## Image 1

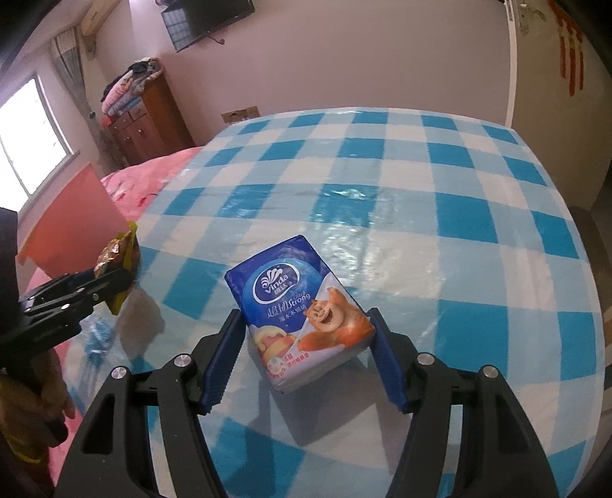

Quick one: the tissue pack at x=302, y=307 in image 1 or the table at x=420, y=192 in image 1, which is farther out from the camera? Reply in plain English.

Of the table at x=420, y=192 in image 1 and the tissue pack at x=302, y=307 in image 1, the one farther from the camera is the table.

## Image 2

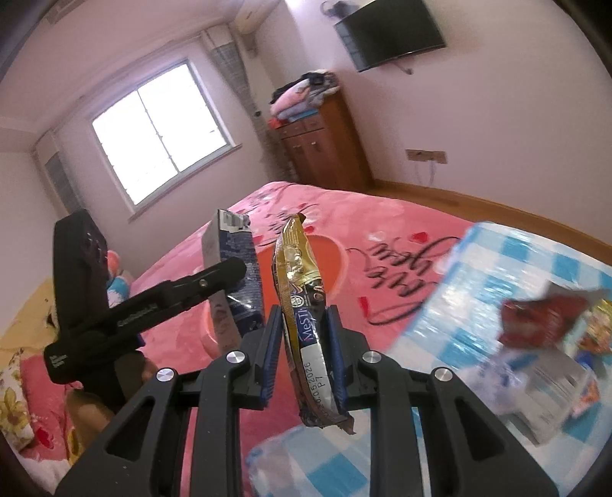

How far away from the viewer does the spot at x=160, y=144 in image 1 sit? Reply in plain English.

The estimated depth of the spot at x=160, y=144 in image 1 from the camera is 1587 mm.

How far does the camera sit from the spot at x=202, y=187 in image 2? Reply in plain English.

The spot at x=202, y=187 in image 2 sits 2400 mm from the camera.

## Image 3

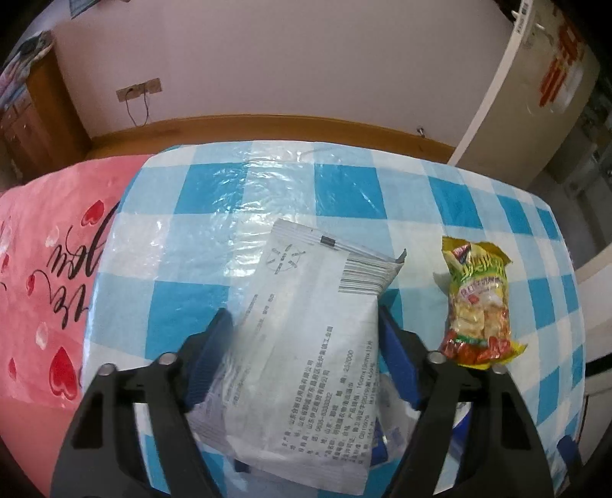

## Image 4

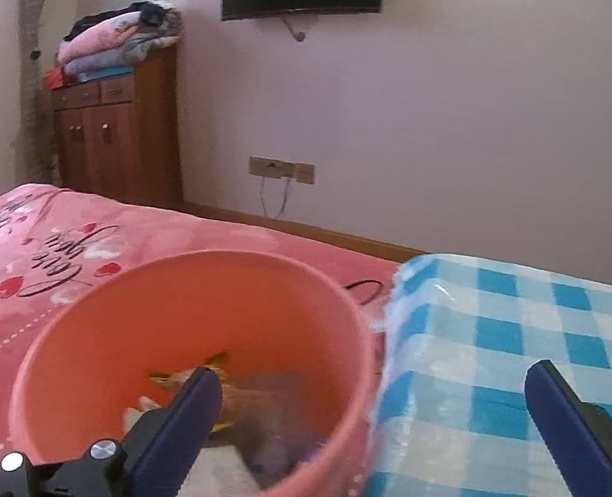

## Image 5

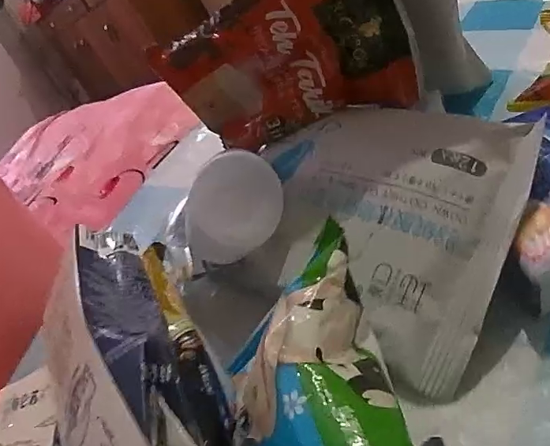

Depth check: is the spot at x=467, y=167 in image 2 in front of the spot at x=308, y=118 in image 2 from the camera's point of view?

Yes

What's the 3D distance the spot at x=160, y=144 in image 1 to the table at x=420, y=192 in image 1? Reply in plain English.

As the crow flies, the spot at x=160, y=144 in image 1 to the table at x=420, y=192 in image 1 is 2156 mm.

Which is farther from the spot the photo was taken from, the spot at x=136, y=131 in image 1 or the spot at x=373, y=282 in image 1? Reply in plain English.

Between the spot at x=136, y=131 in image 1 and the spot at x=373, y=282 in image 1, the more distant from the lens is the spot at x=136, y=131 in image 1.

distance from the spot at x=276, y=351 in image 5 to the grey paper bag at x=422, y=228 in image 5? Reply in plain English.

The segment joining the spot at x=276, y=351 in image 5 and the grey paper bag at x=422, y=228 in image 5 has a length of 76 mm.

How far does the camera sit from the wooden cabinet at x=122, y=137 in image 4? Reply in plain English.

The wooden cabinet at x=122, y=137 in image 4 is at a depth of 1706 mm.

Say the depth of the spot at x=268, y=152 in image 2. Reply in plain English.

In camera coordinates, the spot at x=268, y=152 in image 2 has a depth of 2621 mm.

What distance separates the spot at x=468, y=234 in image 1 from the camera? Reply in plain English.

The camera sees the spot at x=468, y=234 in image 1 at a depth of 160 mm.

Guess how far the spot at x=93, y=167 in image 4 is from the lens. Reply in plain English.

The spot at x=93, y=167 in image 4 is at a depth of 1898 mm.

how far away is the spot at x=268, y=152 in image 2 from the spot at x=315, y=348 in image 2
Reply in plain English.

From the spot at x=315, y=348 in image 2 to the spot at x=268, y=152 in image 2 it is 2859 mm.

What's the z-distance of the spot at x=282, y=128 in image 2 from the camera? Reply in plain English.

Looking through the camera, the spot at x=282, y=128 in image 2 is about 2193 mm away.

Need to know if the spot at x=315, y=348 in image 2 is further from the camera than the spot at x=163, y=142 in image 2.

No

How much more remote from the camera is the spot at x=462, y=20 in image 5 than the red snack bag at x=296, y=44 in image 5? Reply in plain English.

Taking the red snack bag at x=296, y=44 in image 5 as the reference, the spot at x=462, y=20 in image 5 is farther away by 129 mm.

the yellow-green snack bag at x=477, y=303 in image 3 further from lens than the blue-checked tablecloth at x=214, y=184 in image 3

No

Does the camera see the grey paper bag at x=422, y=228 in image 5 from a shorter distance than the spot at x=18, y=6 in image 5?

Yes

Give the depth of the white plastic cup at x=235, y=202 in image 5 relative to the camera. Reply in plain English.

The camera sees the white plastic cup at x=235, y=202 in image 5 at a depth of 192 mm.

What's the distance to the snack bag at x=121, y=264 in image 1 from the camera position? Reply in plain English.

The snack bag at x=121, y=264 in image 1 is at a depth of 146 mm.

